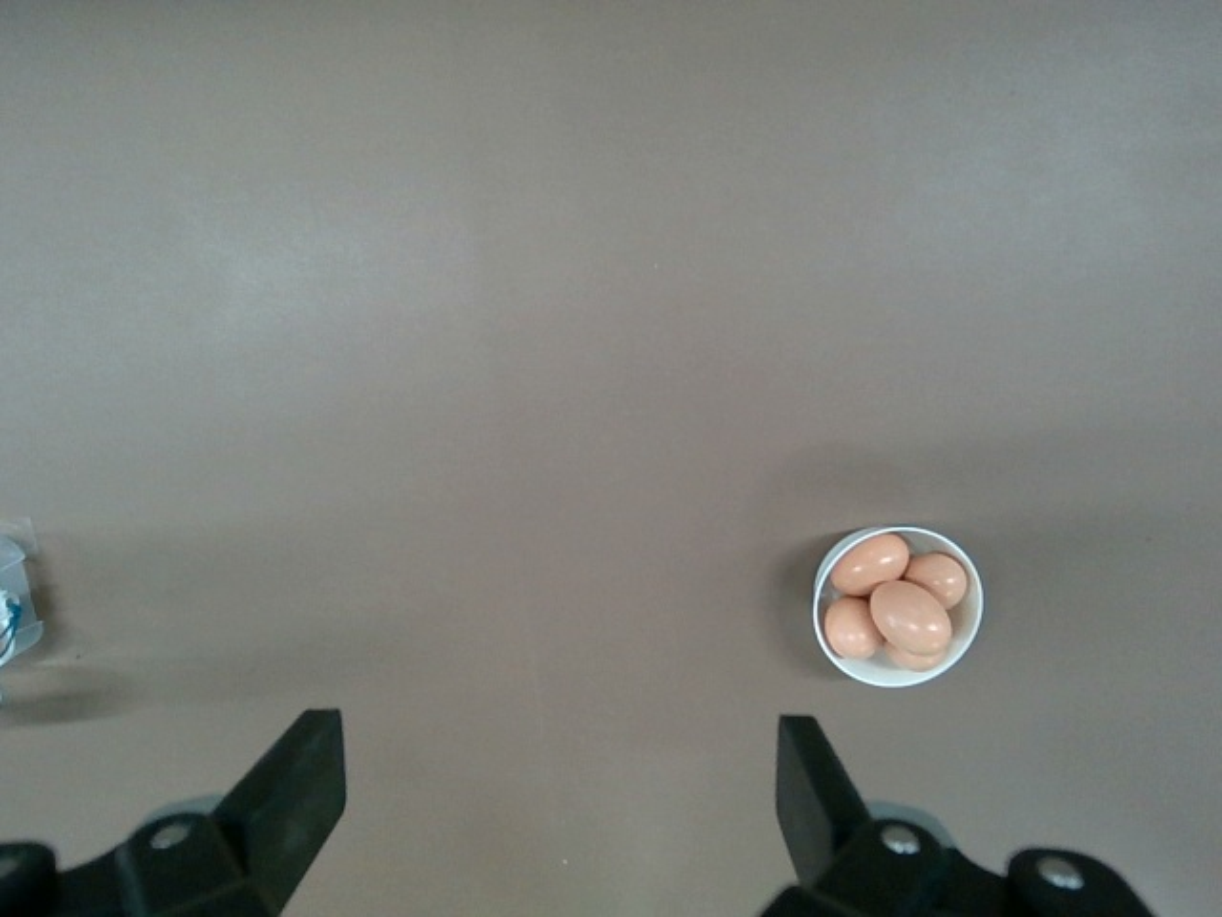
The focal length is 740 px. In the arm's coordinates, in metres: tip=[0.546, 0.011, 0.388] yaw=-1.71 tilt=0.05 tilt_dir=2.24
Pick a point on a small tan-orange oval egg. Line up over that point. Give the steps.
Small tan-orange oval egg: pixel (875, 562)
Going straight down, the gripper lands at: (614, 462)
Gap right in the picture ≈ 0.183 m
Gap up in the picture ≈ -0.067 m
Picture right, in the arm's axes = (cos(yaw), sin(yaw)) = (cos(-1.71), sin(-1.71)) = (-0.139, -0.990)
Picture up, in the arm's axes = (-sin(yaw), cos(yaw)) = (0.990, -0.139)
Move = gap right × picture right + gap up × picture up = 0.183 × (-0.139, -0.990) + (-0.067) × (0.990, -0.139) = (-0.092, -0.172) m
Goal = tip + move = (0.546, 0.011) + (-0.092, -0.172) = (0.454, -0.161) m
Length of the move = √((-0.092)² + (-0.172)²) = 0.195 m
Lined up before the move (within 0.02 m)? 0.195 ≥ 0.02, so no
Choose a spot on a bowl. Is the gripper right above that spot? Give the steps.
Bowl: pixel (875, 669)
Going straight down, the gripper lands at: (614, 462)
Gap right in the picture ≈ 0.186 m
Gap up in the picture ≈ -0.146 m
Picture right, in the arm's axes = (cos(yaw), sin(yaw)) = (cos(-1.71), sin(-1.71)) = (-0.139, -0.990)
Picture up, in the arm's axes = (-sin(yaw), cos(yaw)) = (0.990, -0.139)
Move = gap right × picture right + gap up × picture up = 0.186 × (-0.139, -0.990) + (-0.146) × (0.990, -0.139) = (-0.170, -0.164) m
Goal = tip + move = (0.546, 0.011) + (-0.170, -0.164) = (0.376, -0.153) m
Length of the move = √((-0.170)² + (-0.164)²) = 0.236 m
Lined up (within 0.02 m)? 0.236 ≥ 0.02, so no
